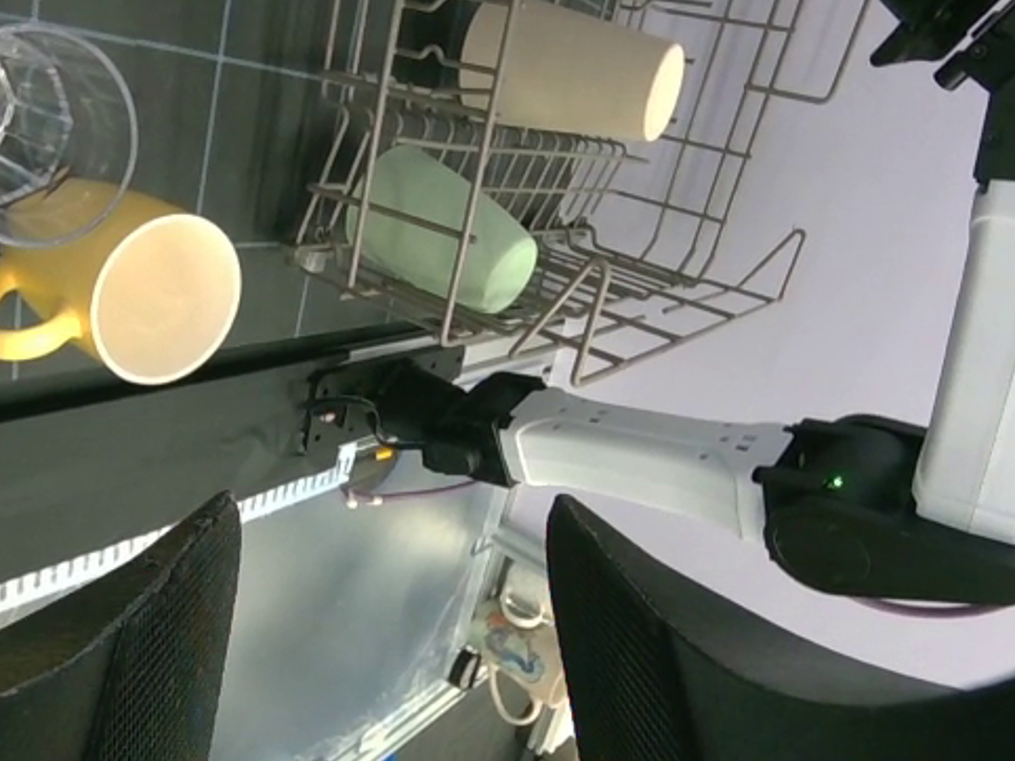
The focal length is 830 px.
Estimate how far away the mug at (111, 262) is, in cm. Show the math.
True span ~ 7.5 cm
Edge pixels: (95, 359), (124, 193)
Apparent span = sqrt((124 - 95)**2 + (359 - 193)**2) = 169 px
Depth = focal length * true span / apparent span = 830 * 7.5 / 169 = 36.8 cm
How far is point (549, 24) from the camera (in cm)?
52.4
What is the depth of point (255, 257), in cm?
54.1
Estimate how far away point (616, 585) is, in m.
0.100
